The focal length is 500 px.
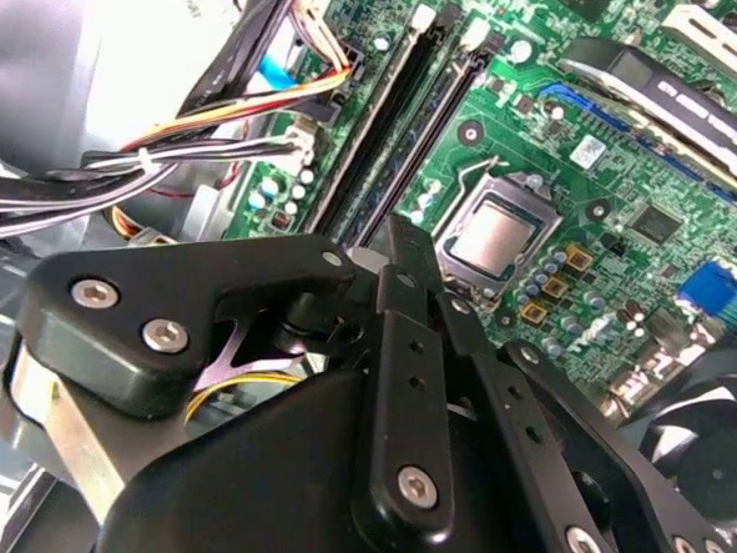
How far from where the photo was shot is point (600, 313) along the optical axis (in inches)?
10.62

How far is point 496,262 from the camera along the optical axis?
0.821 ft

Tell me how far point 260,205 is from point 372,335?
152 mm

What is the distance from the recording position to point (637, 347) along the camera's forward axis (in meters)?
0.280

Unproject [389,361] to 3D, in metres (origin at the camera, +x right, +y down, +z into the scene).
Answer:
(0.004, 0.015, 0.087)

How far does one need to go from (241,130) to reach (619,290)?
0.208m

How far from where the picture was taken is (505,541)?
0.073 m

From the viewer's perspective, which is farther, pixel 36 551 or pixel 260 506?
pixel 36 551

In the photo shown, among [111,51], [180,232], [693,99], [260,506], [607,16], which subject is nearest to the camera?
[260,506]

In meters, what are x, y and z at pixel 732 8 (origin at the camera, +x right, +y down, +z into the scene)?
(0.141, -0.104, 0.190)

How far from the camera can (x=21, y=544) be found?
20.3cm

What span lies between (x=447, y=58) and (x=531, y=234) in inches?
3.69

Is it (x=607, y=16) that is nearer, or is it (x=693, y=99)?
(x=693, y=99)

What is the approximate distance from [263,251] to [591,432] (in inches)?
3.16

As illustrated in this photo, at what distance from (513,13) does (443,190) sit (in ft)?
0.260

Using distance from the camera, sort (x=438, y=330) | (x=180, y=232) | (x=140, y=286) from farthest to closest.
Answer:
(x=180, y=232), (x=438, y=330), (x=140, y=286)

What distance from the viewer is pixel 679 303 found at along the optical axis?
0.861ft

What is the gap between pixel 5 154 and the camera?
254 millimetres

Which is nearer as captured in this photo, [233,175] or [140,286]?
[140,286]

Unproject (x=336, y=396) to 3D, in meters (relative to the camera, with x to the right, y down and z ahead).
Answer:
(-0.006, 0.020, 0.085)

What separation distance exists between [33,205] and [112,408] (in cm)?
12.7

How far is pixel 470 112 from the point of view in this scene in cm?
21.9

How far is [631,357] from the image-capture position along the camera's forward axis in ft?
0.930
